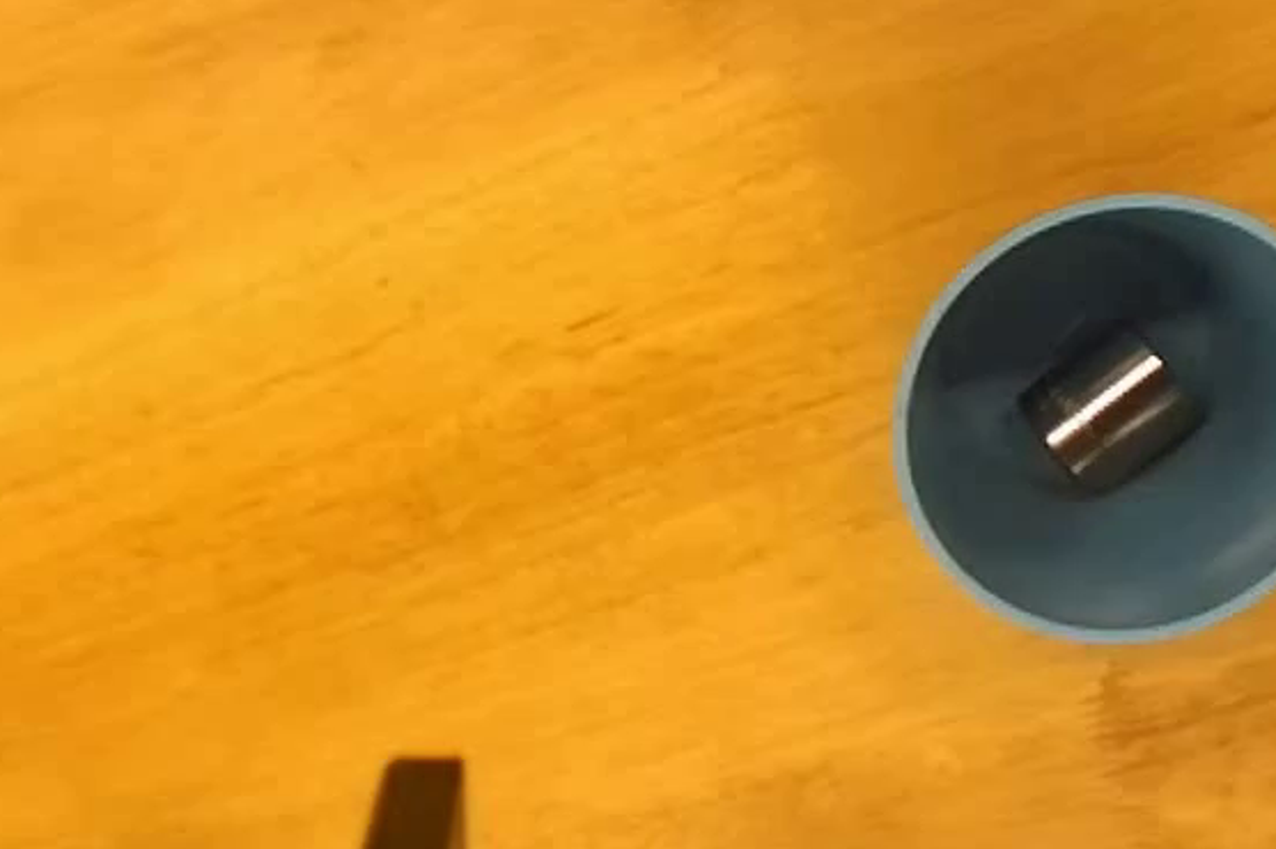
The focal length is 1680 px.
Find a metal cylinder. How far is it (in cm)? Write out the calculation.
Pixel: (1102, 404)
Endpoints: (1048, 454), (1165, 365)
Size in pixels = sqrt((1165 - 1048)^2 + (454 - 365)^2) = 147 px
Physical size: about 2.9 cm
Depth = focal length * physical size / size in pixels = 1680 * 2.9 / 147 = 33.1 cm
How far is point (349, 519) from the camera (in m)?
0.404
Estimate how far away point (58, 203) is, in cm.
39.1
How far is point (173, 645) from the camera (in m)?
0.423
